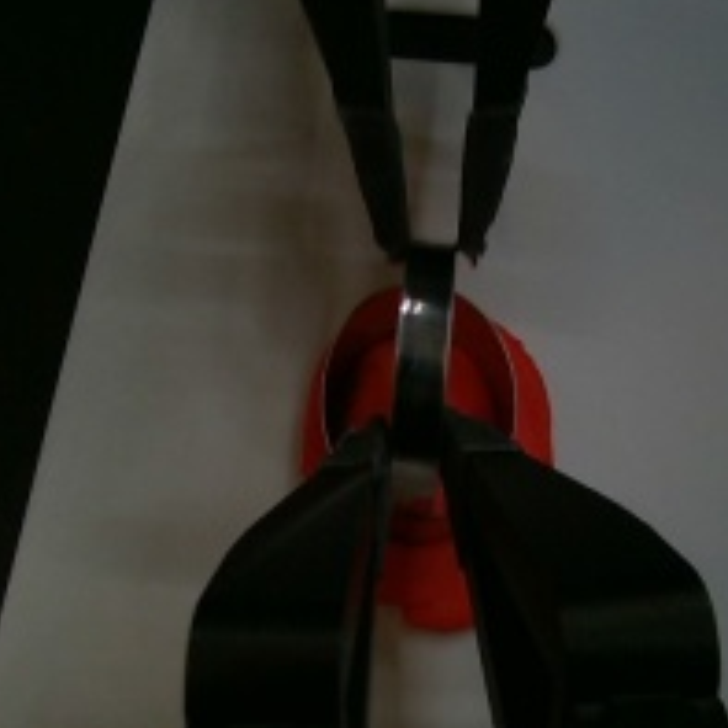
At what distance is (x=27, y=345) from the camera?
0.220 metres

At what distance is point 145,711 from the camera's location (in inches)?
7.03

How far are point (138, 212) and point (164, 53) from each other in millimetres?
65

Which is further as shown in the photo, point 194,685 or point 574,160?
point 574,160

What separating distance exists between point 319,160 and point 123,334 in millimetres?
93

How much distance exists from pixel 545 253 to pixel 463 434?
118mm

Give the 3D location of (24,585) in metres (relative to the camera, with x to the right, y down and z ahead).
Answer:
(-0.112, 0.055, 0.192)

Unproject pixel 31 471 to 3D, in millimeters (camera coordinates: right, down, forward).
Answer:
(-117, 28, 205)

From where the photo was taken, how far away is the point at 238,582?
0.078m

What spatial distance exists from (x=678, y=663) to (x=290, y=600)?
0.159 ft

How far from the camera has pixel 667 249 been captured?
0.221 m

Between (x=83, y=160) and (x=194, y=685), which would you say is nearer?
(x=194, y=685)

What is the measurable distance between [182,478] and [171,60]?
0.147 meters

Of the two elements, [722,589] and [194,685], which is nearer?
[194,685]

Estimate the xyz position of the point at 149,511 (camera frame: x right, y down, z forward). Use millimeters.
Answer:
(-73, 38, 198)

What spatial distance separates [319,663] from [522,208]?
0.189 metres

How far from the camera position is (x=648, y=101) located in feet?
0.797

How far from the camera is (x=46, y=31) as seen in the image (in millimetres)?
270

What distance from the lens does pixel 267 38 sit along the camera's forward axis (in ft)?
0.862

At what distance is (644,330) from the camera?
211mm

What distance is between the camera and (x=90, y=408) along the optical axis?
0.692 feet
